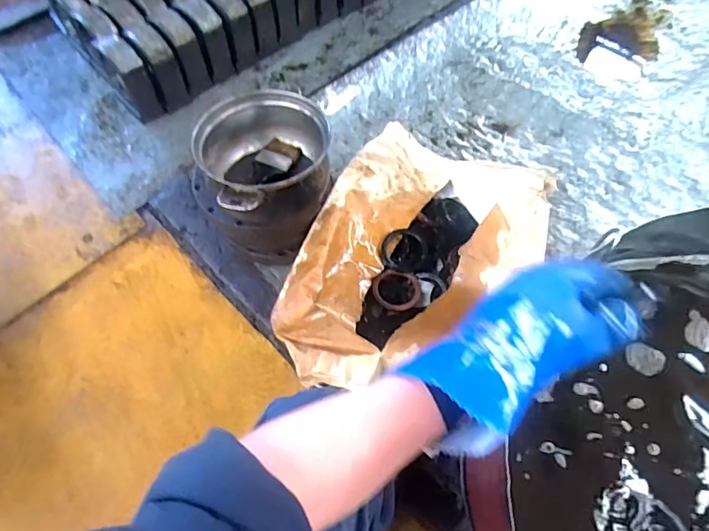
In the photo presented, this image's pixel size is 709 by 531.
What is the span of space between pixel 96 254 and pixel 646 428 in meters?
1.015

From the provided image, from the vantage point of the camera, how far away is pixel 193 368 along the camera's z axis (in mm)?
922

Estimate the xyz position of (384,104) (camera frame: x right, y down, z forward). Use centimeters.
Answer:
(7.1, -39.0, 120.3)

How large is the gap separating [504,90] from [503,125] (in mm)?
107

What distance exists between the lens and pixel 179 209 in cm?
105.6

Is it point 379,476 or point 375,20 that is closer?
point 379,476

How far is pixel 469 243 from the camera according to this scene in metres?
0.837

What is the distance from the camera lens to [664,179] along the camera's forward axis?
3.485 feet

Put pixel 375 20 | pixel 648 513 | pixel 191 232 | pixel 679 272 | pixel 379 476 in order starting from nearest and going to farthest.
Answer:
pixel 379 476
pixel 648 513
pixel 679 272
pixel 191 232
pixel 375 20

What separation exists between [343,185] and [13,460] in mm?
780

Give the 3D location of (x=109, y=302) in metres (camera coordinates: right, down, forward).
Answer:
(-0.510, 0.077, 0.990)

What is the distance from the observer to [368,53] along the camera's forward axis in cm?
132.5

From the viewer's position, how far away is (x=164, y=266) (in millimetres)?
1015

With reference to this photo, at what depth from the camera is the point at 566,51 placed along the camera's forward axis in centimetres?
129.7

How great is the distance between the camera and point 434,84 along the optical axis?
4.094 feet

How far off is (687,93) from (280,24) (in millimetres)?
991

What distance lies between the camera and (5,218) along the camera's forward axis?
1.072 metres

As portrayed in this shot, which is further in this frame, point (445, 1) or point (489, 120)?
point (445, 1)

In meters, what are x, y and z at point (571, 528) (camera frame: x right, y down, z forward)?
(0.219, 0.268, 0.522)

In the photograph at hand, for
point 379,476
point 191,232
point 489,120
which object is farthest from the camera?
point 489,120

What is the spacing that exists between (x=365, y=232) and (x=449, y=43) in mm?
662

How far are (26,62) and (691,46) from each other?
1.739 m

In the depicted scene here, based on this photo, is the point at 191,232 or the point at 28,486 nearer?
the point at 28,486
